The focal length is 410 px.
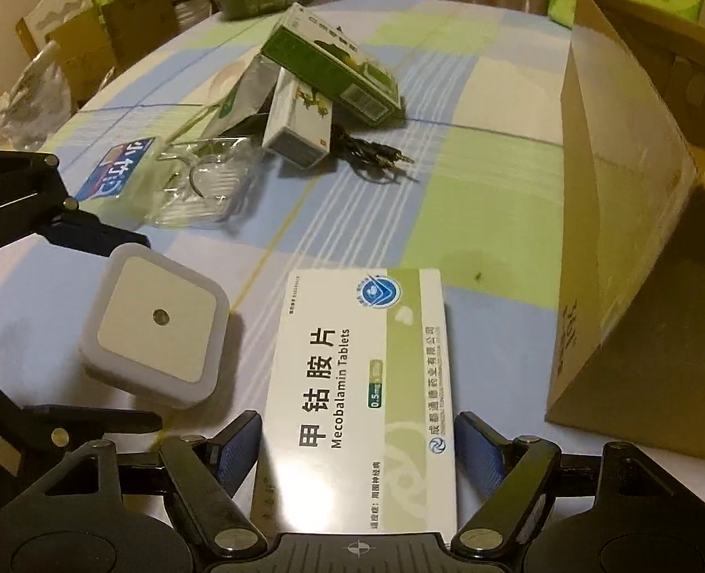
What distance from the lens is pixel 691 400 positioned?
0.11 metres

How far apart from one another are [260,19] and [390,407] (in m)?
0.67

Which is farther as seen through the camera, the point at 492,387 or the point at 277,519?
the point at 492,387

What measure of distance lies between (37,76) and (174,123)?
93.7cm

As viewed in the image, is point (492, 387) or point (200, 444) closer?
point (200, 444)

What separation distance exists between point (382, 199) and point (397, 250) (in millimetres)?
46

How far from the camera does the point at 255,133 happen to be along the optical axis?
0.953 ft

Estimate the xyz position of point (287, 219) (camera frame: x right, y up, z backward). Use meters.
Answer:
(-0.040, 0.042, -0.257)

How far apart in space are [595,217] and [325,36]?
239 millimetres

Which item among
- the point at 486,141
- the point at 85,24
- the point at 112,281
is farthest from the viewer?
the point at 85,24

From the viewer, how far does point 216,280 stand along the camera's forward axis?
230mm

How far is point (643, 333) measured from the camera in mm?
101

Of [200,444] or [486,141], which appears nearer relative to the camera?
[200,444]

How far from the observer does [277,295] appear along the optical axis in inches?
8.62

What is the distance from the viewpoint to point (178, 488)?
7.0 centimetres

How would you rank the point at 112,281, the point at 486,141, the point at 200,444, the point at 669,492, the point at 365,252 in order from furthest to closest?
the point at 486,141 > the point at 365,252 > the point at 112,281 > the point at 200,444 > the point at 669,492

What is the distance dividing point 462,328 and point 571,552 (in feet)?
0.51

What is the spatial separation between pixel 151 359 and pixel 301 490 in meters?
0.08

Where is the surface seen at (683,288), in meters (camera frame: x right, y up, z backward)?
(0.085, 0.001, -0.083)

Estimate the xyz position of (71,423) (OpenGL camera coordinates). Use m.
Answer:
(-0.101, -0.047, -0.120)

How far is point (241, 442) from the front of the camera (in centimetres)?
11.4

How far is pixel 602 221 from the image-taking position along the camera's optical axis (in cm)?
13.9

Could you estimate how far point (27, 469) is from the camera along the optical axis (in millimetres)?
100
